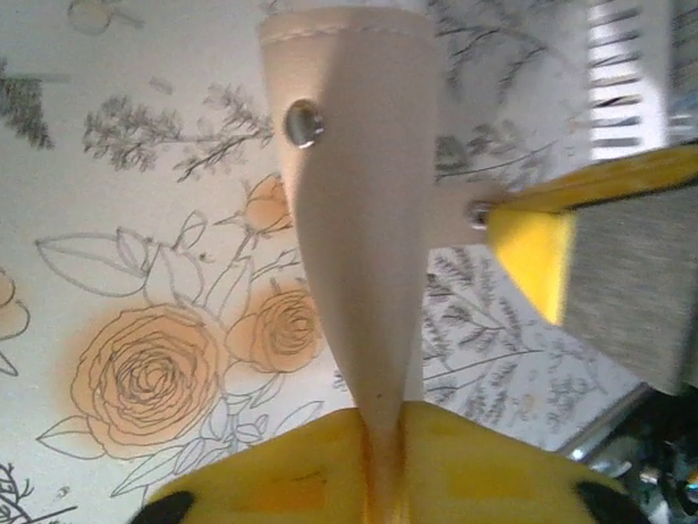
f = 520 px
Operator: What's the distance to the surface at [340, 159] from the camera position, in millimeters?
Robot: Around 88 mm
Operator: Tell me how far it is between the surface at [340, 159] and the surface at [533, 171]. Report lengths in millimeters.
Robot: Around 167 mm
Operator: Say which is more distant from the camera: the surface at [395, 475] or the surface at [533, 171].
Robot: The surface at [533, 171]
